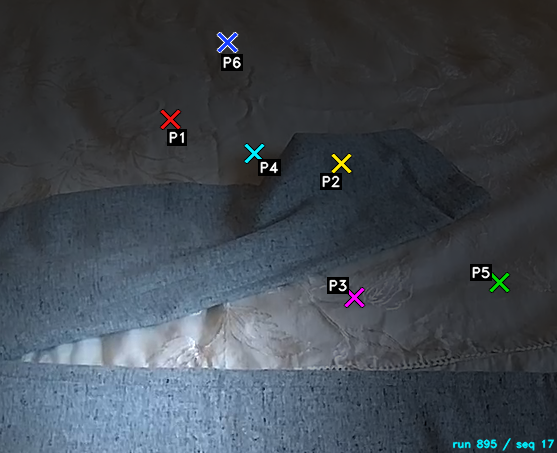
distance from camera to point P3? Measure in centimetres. about 49.5 cm
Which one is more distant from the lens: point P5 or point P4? point P4
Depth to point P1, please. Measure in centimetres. about 71.6 cm
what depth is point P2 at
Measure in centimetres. about 60.8 cm
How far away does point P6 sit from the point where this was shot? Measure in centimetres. about 89.3 cm
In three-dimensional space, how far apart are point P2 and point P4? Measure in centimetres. about 10.1 cm
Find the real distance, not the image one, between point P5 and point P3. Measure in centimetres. about 13.1 cm
